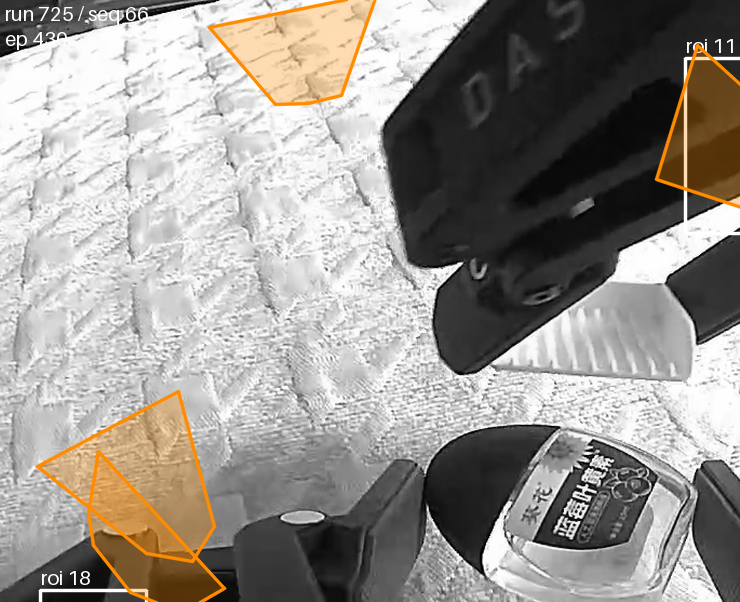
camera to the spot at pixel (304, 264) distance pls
about 266mm

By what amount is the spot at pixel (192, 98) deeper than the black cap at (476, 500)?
about 227mm

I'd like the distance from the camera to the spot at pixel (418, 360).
about 228mm

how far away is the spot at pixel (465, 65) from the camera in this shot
about 84mm

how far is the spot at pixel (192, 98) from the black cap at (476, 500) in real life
about 283mm

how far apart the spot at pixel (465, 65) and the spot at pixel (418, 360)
about 150mm

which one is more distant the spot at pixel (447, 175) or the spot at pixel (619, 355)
the spot at pixel (619, 355)

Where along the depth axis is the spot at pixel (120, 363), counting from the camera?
about 240mm

